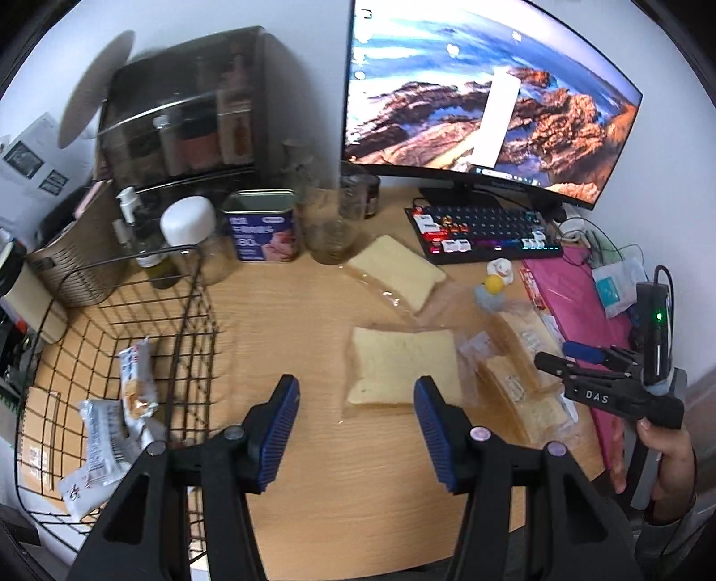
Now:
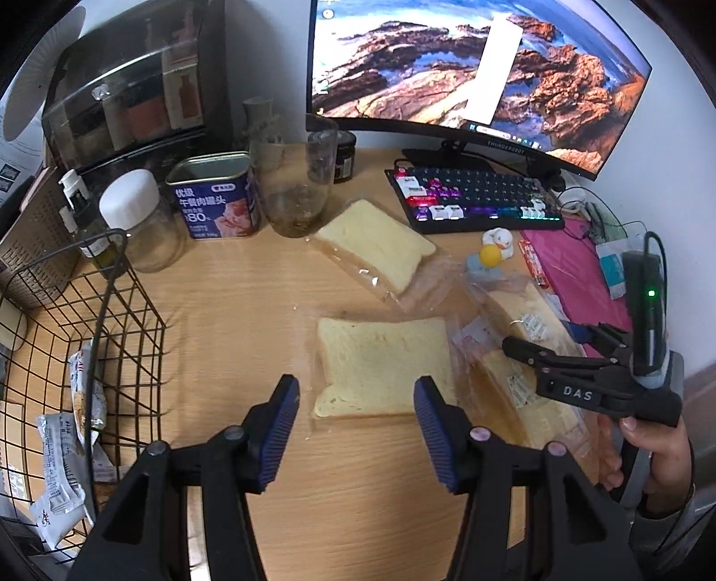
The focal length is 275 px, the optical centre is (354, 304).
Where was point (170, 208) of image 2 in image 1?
[222, 233]
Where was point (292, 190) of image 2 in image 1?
[328, 224]
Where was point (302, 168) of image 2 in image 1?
[337, 207]
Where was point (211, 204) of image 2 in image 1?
[261, 232]
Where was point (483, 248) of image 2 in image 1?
[488, 277]
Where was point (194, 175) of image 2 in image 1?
[245, 206]
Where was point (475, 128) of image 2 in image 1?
[480, 171]
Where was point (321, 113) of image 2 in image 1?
[353, 160]
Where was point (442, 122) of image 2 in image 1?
[452, 167]
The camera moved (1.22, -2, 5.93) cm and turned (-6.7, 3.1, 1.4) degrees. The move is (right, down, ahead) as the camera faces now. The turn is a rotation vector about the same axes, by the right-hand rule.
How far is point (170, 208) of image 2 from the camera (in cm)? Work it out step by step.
In image 1: (222, 233)
Lens distortion: too large to triangulate
Depth ≈ 24.5 cm
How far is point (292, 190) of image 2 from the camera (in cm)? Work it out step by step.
In image 1: (328, 224)
Lens distortion: too large to triangulate
Depth ≈ 24.1 cm
